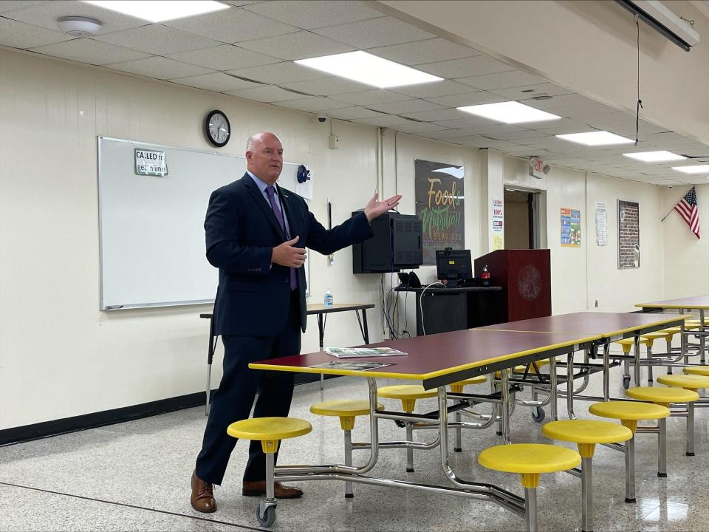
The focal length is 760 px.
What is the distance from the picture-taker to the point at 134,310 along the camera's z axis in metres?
5.48

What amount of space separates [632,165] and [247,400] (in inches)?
389

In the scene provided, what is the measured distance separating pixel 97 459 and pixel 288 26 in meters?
2.69

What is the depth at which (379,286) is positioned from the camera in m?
7.95

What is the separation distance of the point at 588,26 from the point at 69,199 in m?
4.10

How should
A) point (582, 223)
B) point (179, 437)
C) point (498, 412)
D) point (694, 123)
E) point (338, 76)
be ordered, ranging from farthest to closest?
point (582, 223)
point (694, 123)
point (338, 76)
point (179, 437)
point (498, 412)

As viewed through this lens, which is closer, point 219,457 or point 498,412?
point 219,457

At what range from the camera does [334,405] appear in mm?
3361

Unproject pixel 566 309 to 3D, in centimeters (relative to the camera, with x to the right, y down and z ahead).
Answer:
(323, 66, 1162)

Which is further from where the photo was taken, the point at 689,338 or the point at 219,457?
the point at 689,338

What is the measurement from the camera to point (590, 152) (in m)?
9.91

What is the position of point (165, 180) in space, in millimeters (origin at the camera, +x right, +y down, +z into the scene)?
(-1411, -636, 5672)

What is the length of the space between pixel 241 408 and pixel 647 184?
13179 mm

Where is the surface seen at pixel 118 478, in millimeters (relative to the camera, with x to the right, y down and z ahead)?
(-1182, 1063, 3812)

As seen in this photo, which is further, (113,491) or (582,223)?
(582,223)

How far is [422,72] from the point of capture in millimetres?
5602

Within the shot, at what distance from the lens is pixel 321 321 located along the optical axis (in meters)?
6.66

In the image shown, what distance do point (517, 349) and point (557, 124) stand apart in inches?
202

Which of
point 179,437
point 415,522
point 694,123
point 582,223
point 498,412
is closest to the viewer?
point 415,522

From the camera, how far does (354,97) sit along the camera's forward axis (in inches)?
250

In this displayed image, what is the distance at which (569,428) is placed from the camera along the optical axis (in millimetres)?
2951

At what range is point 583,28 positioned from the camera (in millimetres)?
5906

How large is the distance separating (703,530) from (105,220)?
13.4ft
